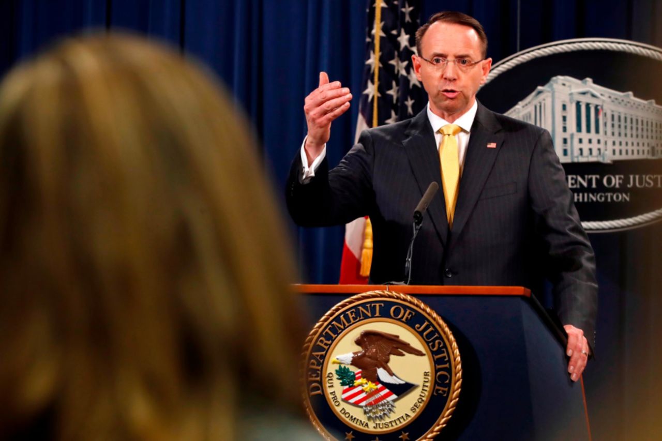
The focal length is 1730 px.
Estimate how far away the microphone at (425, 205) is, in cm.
471.1
